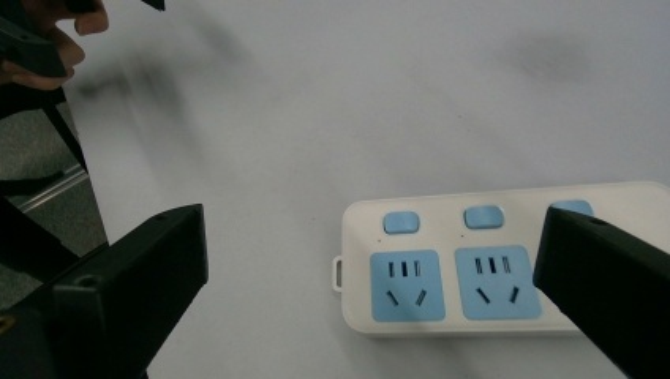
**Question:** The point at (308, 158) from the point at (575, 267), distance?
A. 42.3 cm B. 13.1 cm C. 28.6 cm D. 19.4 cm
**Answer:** D

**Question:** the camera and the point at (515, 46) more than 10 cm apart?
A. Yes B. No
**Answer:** A

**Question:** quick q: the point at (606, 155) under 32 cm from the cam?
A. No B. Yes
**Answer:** B

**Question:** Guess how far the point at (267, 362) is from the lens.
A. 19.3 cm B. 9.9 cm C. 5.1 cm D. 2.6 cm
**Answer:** A

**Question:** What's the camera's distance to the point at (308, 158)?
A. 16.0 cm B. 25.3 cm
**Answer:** B

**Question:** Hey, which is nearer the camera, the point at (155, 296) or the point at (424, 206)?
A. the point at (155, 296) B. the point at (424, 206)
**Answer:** A

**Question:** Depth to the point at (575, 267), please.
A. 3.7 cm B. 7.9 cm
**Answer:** B

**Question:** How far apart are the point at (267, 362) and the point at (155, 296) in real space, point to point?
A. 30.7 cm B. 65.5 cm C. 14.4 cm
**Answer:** C

